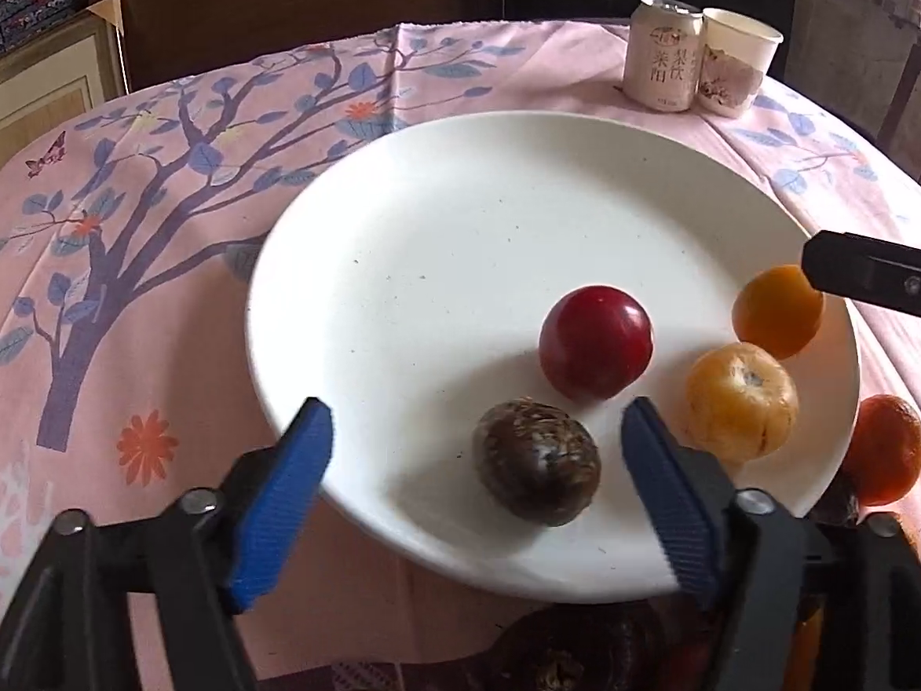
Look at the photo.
[request] In a left-right flipped copy of this picture, which side would the red fruit @ 597,335 be on relative to the yellow fruit @ 741,399, right or left?
[reply] right
[request] Would cropping away the left half of this picture keep the part of the cloth @ 74,360 in view?
[reply] no
[request] Which horizontal direction in the camera image points from the red fruit @ 597,335 toward the yellow fruit @ 741,399: left or right?
[reply] right
